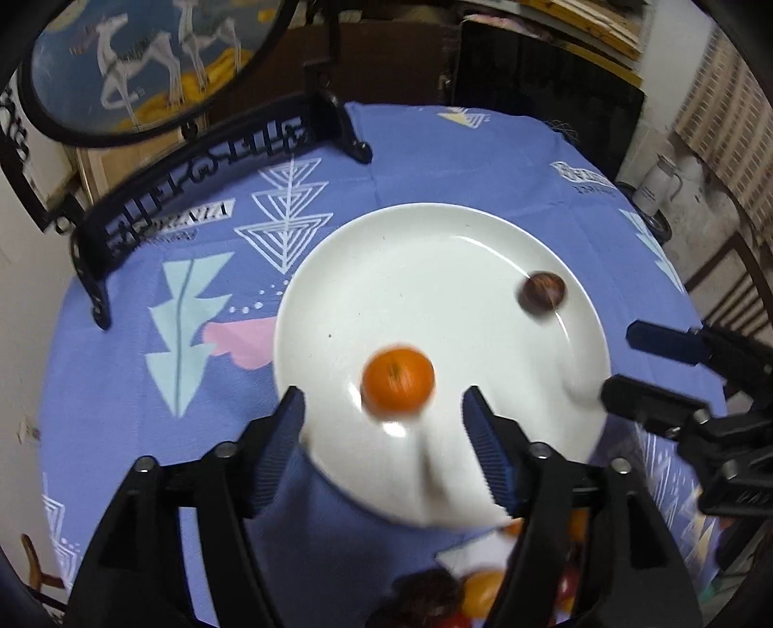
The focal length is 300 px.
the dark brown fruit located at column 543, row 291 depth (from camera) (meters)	0.218
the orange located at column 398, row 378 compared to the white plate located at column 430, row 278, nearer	orange
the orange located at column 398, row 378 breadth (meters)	0.043
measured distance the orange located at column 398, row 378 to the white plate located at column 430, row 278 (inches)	4.3
